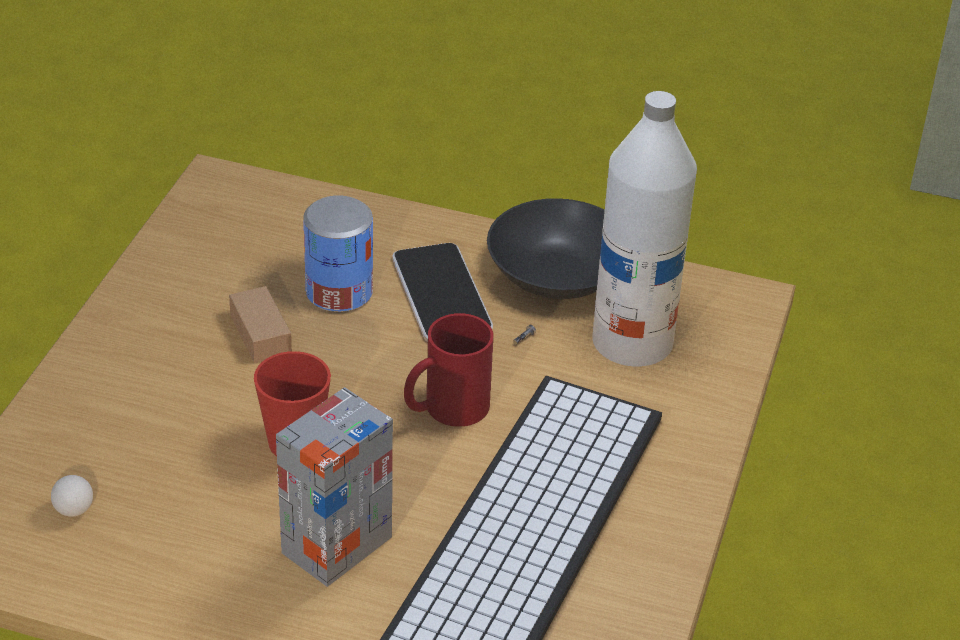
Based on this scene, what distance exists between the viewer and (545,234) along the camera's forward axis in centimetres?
216.4

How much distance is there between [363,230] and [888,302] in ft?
5.770

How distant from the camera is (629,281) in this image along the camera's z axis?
1.946 metres

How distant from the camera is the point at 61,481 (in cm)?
180.7

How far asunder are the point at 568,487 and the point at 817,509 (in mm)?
1347

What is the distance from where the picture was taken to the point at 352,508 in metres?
1.735

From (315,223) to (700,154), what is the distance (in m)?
1.977

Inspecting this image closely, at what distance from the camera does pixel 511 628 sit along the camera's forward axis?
1719mm

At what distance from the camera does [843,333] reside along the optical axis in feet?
11.333

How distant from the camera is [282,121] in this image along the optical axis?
390.6cm

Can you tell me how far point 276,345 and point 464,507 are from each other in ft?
0.988

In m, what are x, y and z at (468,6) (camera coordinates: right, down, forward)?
(-0.026, -0.709, 4.278)

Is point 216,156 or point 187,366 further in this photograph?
point 216,156

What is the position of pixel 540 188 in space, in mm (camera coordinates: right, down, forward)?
(120, -261, 3761)

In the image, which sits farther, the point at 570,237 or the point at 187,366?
the point at 570,237

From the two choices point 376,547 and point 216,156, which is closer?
point 376,547

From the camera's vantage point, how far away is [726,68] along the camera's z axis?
411.9 cm
